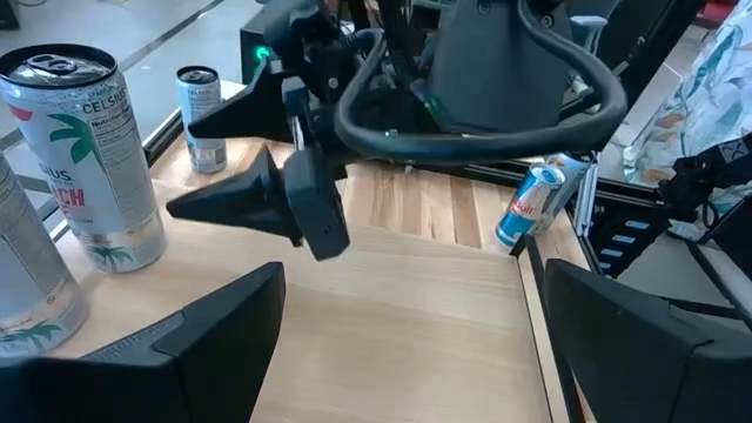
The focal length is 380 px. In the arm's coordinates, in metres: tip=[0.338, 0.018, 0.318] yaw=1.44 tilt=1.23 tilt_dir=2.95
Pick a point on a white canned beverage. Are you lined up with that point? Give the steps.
White canned beverage: at (42, 304)
Spot straight below the gripper: below the image
Gap right in the image ~ -0.189 m
Gap up in the image ~ 0.065 m
Image right, in the arm's axes = (cos(yaw), sin(yaw)) = (cos(1.44), sin(1.44)) = (0.130, 0.991)
Image up, in the arm's axes = (-sin(yaw), cos(yaw)) = (-0.991, 0.130)
Move = gap right * image right + gap up * image up = -0.189 * (0.130, 0.991) + 0.065 * (-0.991, 0.130) = (-0.089, -0.179) m
Goal = tip + move = (0.338, 0.018) + (-0.089, -0.179) = (0.249, -0.161) m
Length of the move = sqrt((-0.089)**2 + (-0.179)**2) = 0.200 m
Lined up (within 0.02 m)? 0.200 >= 0.02, so no
